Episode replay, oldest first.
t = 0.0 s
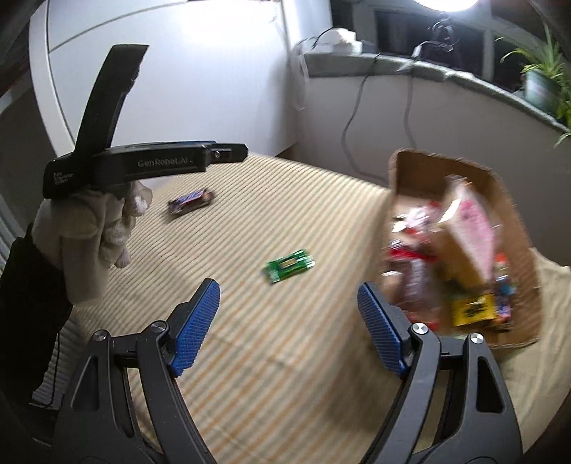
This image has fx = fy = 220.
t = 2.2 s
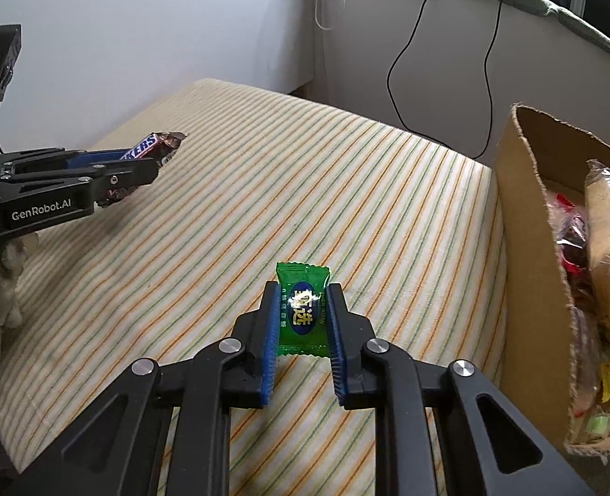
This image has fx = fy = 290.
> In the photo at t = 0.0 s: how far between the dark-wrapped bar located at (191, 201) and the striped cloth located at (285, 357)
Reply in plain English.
My estimate is 260 mm.
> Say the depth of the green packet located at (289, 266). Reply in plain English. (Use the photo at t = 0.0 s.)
225 mm from the camera.
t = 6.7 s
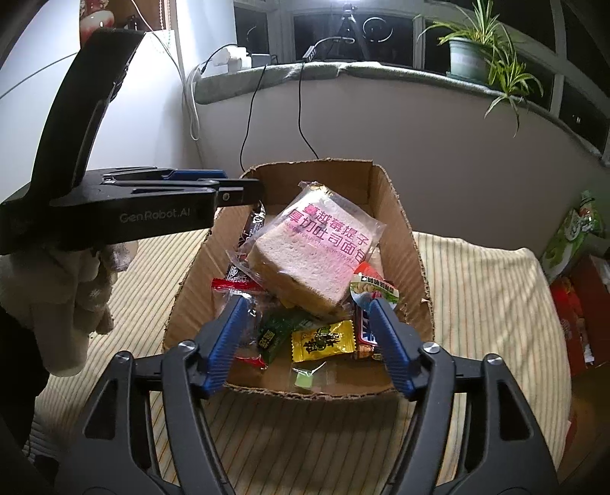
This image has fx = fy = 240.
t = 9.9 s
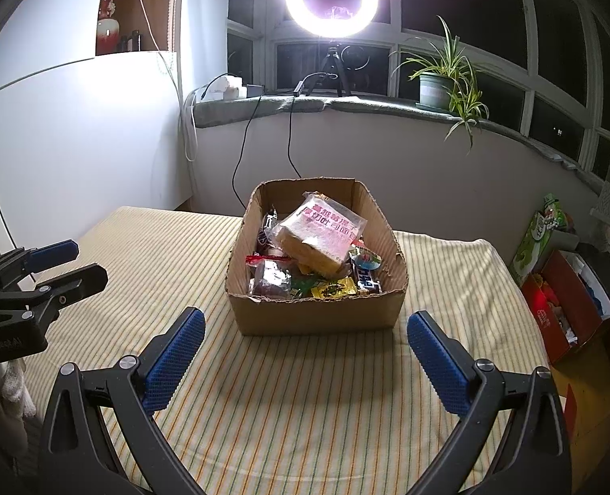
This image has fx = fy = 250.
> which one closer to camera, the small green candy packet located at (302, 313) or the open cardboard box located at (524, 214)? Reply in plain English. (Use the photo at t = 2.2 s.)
It looks like the small green candy packet is nearer.
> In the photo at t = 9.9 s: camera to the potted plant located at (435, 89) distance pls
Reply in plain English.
Looks like 492 mm.
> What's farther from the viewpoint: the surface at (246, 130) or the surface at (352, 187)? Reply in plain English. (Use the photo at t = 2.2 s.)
It's the surface at (246, 130).
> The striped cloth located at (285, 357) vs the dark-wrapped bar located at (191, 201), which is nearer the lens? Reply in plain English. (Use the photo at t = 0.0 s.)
The striped cloth is nearer the lens.
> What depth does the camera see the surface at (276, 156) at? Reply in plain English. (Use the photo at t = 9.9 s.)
The camera is 655 mm from the surface at (276, 156).
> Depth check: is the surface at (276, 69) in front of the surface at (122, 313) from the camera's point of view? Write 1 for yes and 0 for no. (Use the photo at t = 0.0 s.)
0
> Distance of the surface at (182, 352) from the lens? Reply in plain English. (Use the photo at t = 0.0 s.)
Around 63 mm.
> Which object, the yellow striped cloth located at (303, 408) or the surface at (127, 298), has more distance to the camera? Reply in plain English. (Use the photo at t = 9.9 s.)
The surface at (127, 298) is further.
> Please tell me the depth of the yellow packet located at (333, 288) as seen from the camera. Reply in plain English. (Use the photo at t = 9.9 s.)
259 mm, roughly.
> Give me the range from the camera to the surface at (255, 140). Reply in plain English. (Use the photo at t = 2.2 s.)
I'd estimate 239 mm.
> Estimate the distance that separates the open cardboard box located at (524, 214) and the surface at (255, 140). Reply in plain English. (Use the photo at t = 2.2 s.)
Straight line: 222 mm.
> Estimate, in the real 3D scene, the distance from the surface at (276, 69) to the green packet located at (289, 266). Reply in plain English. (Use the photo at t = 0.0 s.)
About 594 mm, straight-line.
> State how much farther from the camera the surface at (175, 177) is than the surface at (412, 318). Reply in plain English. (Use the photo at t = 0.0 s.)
The gap is 280 mm.
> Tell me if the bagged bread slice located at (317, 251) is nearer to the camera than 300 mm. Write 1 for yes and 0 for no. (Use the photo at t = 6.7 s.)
1
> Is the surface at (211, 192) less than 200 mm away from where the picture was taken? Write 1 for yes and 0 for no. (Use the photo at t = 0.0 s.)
0
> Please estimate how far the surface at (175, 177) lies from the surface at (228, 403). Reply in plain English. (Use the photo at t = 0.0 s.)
423 mm or so.
